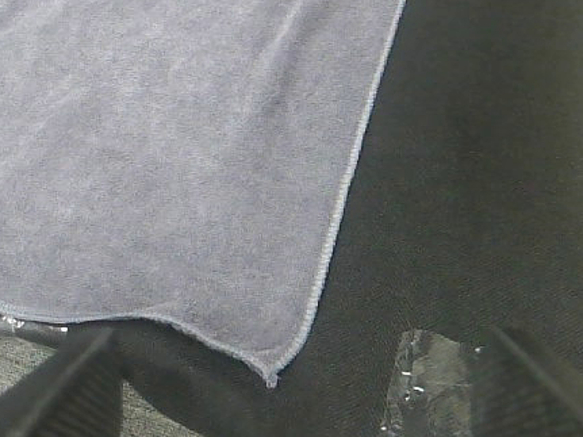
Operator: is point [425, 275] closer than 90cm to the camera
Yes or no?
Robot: Yes.
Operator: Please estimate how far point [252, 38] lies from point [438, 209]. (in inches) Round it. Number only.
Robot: 7
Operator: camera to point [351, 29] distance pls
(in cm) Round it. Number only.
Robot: 46
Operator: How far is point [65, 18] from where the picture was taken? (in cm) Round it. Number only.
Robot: 47
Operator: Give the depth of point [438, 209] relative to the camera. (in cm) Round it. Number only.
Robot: 38
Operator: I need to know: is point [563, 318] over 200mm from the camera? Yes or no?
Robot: Yes.
